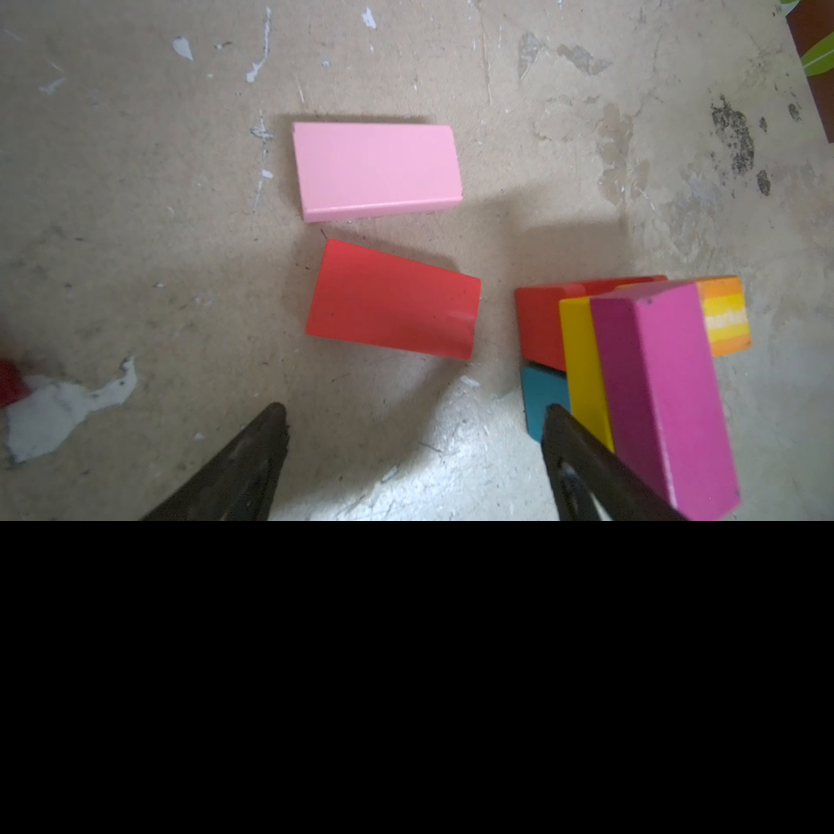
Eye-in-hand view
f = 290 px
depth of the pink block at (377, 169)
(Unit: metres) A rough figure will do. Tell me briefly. Close to 0.11 m.
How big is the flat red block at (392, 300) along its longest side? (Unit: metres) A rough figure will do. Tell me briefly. Looks like 0.06 m.
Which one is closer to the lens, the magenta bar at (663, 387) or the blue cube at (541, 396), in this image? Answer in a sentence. The magenta bar is nearer the lens.
